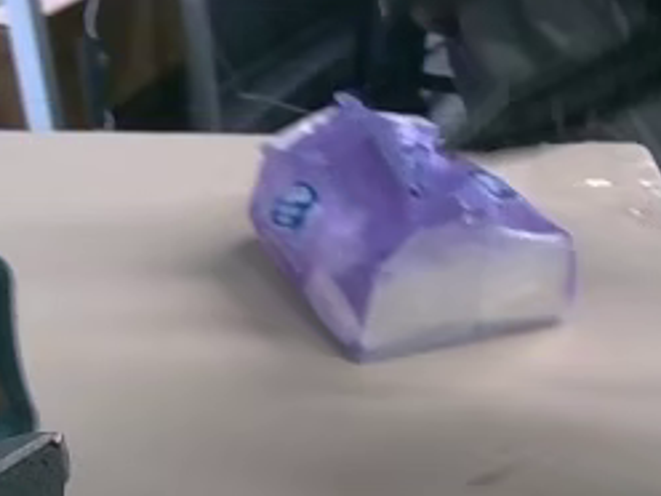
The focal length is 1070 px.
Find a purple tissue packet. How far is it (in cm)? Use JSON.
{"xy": [409, 257], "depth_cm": 36.4}
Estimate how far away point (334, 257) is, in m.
0.379
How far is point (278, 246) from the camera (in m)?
0.407
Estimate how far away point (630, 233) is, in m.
0.482
